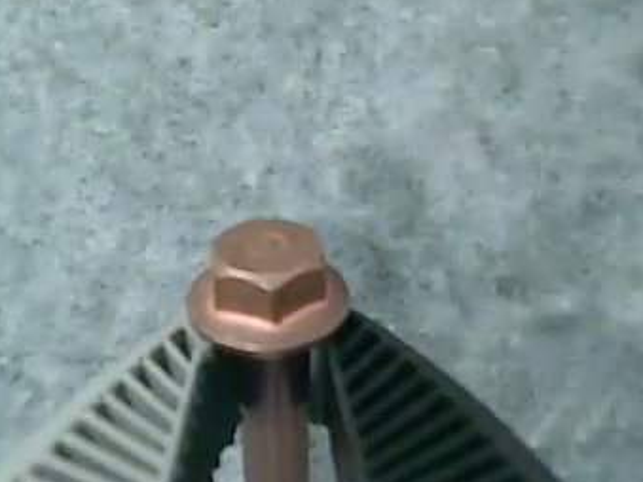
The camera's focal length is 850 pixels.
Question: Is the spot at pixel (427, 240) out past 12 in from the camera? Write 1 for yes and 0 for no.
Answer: 0

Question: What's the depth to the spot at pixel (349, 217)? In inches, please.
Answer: Estimated at 6.0 in.

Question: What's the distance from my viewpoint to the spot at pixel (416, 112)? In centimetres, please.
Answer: 15.5 cm, roughly.

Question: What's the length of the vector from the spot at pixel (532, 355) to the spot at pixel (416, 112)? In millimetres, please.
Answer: Close to 48 mm.

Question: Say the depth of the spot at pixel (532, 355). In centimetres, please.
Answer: It's 15.0 cm away.

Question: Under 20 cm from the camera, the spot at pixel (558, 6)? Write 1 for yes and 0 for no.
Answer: 1

